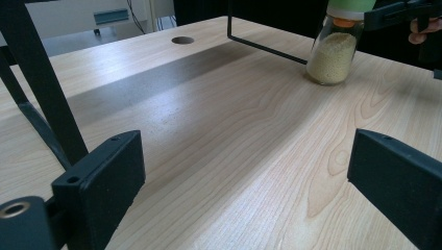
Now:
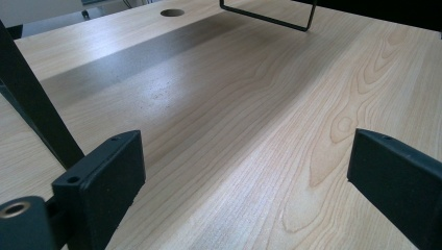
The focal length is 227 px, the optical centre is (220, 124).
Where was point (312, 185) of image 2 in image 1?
[309, 216]
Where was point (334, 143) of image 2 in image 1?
[331, 175]
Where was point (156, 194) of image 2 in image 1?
[163, 217]
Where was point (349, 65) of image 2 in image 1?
[347, 99]
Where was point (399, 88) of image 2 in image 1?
[394, 124]
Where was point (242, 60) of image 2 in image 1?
[247, 90]
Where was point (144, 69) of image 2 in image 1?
[155, 94]
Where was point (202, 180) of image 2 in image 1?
[207, 206]
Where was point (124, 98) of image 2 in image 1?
[135, 122]
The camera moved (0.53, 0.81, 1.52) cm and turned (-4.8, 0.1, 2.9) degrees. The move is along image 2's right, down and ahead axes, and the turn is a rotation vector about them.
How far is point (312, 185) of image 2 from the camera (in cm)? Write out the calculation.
Match in image 1: (309, 216)
Lens distortion: small
Corrected for the turn = (309, 216) rotated by (4.8, -0.1, -2.9) degrees = (310, 190)
Parallax in y = 190 - 185 = 5 px, too small to triangulate
Depth ≈ 16.4 cm
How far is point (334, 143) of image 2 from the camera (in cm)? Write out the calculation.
Match in image 1: (331, 175)
Lens distortion: small
Corrected for the turn = (331, 175) rotated by (4.8, -0.1, -2.9) degrees = (331, 150)
Parallax in y = 150 - 143 = 7 px, too small to triangulate
Depth ≈ 19.6 cm
